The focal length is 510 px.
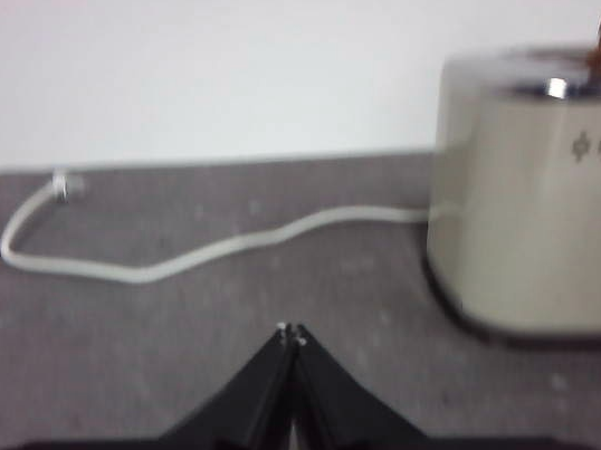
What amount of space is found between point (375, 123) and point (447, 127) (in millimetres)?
414

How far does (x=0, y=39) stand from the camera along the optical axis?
2.210ft

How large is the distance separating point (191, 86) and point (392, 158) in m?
0.303

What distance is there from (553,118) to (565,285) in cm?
10.4

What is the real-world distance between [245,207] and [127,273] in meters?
0.178

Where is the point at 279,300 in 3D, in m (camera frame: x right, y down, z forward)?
(-0.017, 0.062, 0.408)

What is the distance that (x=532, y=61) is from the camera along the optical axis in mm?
343

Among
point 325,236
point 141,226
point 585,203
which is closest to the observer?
point 585,203

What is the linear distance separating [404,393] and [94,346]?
220mm

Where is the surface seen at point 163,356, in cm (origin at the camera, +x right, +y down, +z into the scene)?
(-9.5, 9.2, 35.0)

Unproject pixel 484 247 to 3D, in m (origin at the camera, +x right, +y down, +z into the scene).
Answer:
(0.115, 0.014, 0.320)

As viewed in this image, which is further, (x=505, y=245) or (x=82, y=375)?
(x=82, y=375)

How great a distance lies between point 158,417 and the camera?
0.300 metres

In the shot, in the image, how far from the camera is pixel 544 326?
32.4cm

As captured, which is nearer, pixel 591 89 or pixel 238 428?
pixel 238 428

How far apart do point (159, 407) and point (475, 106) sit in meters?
0.262

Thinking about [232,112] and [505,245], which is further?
[232,112]

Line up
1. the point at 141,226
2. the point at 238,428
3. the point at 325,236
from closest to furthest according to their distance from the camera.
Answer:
the point at 238,428 → the point at 325,236 → the point at 141,226

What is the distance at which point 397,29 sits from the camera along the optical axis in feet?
2.323

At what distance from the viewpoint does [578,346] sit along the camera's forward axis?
13.45 inches

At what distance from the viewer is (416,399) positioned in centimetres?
30.5

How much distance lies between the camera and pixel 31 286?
446 millimetres

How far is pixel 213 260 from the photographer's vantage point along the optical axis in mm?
474
